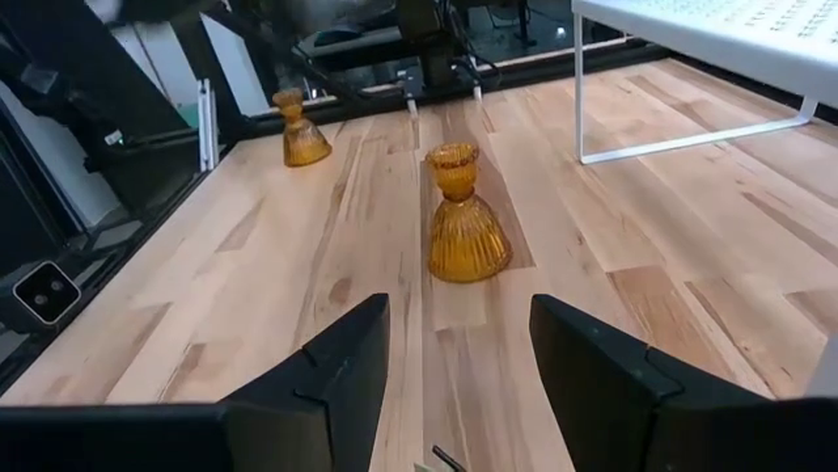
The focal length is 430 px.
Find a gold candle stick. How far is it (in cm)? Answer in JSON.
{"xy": [469, 243], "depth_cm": 31.7}
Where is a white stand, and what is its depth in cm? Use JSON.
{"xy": [752, 130], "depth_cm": 43.3}
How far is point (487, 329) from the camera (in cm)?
28.0
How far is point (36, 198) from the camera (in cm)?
214.4
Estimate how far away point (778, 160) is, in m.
0.381
